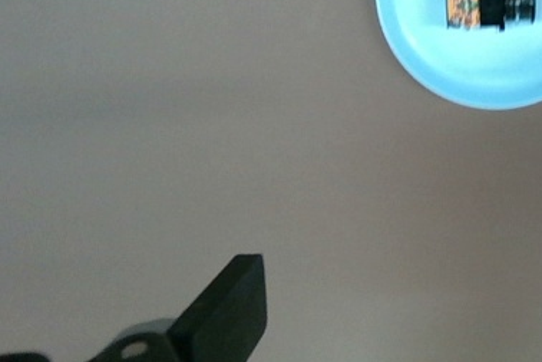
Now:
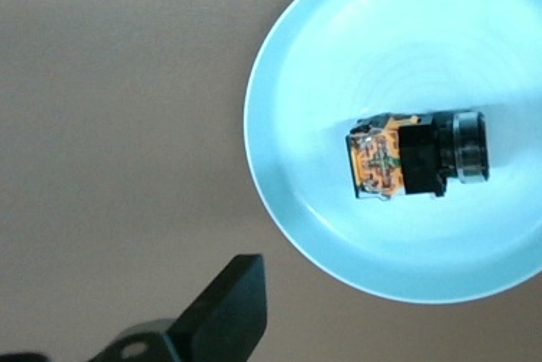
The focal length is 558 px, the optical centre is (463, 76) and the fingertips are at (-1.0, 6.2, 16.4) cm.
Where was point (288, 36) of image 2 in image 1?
out of view
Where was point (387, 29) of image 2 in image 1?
out of view
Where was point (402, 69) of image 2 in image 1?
out of view
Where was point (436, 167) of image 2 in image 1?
[502, 11]
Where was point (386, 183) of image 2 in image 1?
[467, 19]
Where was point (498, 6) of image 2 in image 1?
out of view
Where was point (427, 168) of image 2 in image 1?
[497, 10]
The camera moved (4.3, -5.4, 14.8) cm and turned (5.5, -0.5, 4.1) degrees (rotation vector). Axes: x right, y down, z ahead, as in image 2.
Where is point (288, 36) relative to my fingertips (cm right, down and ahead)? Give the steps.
Same point in image 1: out of view, so can't triangulate
Estimated depth ≈ 27.1 cm
Right of the camera = (x − centre x) × depth ÷ focal length = (288 − 463) × 27.1 ÷ 558 = -8.5 cm
Down from the camera = (y − centre y) × depth ÷ focal length = (36 − 76) × 27.1 ÷ 558 = -1.9 cm
Offset = (right, down, depth) − fingertips = (-8.5, -1.9, 27.1) − (-1.0, 6.2, 16.4) = (-7.5, -8.1, 10.7) cm
Between the fingers? no
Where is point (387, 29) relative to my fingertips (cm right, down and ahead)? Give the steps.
Same point in image 1: out of view, so can't triangulate
Estimated depth ≈ 27.9 cm
Right of the camera = (x − centre x) × depth ÷ focal length = (387 − 463) × 27.9 ÷ 558 = -3.8 cm
Down from the camera = (y − centre y) × depth ÷ focal length = (29 − 76) × 27.9 ÷ 558 = -2.4 cm
Offset = (right, down, depth) − fingertips = (-3.8, -2.4, 27.9) − (-1.0, 6.2, 16.4) = (-2.8, -8.6, 11.5) cm
Between the fingers? no
